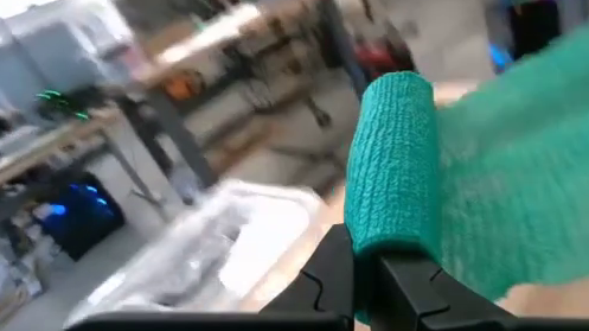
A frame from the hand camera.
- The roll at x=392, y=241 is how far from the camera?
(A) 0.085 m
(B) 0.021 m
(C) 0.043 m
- (A)
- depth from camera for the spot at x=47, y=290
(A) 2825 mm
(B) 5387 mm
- (A)
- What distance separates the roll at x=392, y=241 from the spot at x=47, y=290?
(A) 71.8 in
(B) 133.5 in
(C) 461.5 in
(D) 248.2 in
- (B)
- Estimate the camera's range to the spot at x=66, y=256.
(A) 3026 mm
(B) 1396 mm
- (A)
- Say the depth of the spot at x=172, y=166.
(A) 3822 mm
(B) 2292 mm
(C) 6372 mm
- (B)
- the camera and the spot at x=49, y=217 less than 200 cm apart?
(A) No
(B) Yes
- (A)
